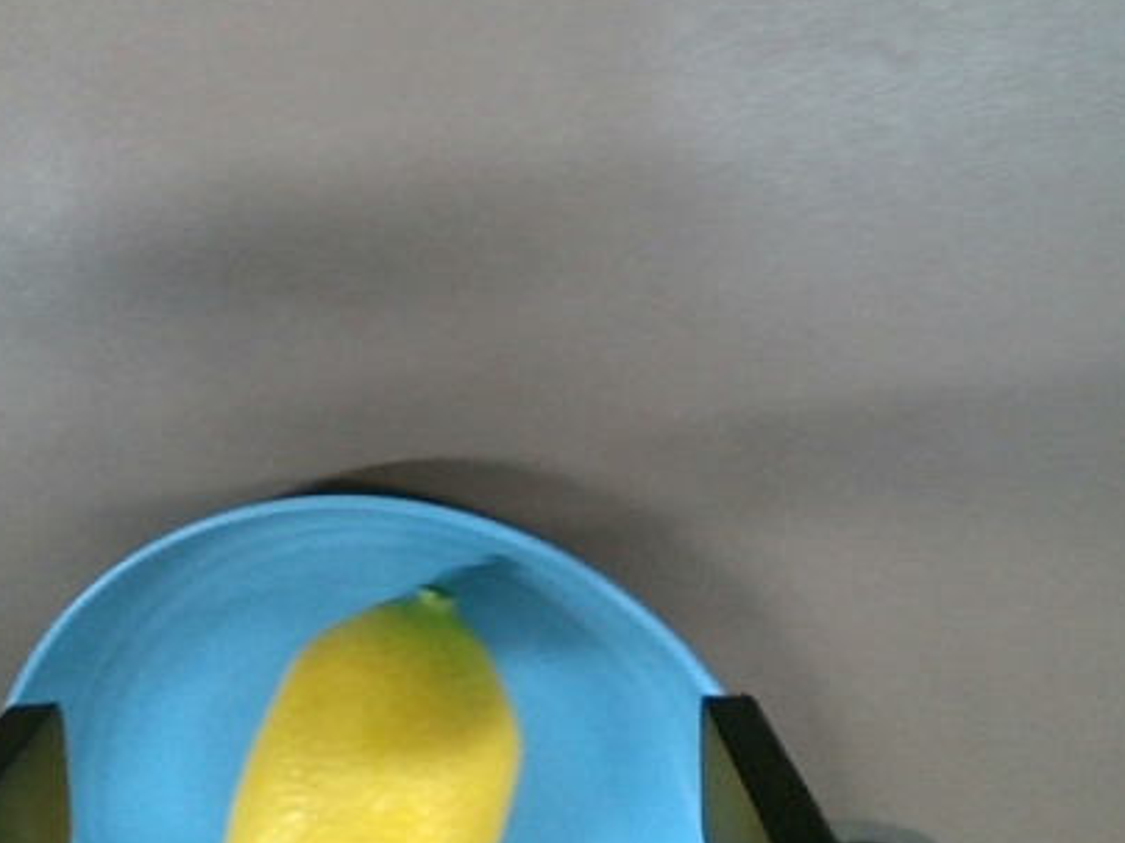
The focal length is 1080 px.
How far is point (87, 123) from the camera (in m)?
0.268
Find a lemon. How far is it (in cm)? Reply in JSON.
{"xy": [374, 797], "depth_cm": 21.3}
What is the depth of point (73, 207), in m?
0.272
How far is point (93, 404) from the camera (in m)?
0.279
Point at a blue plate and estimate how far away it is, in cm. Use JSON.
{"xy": [162, 663], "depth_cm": 27.2}
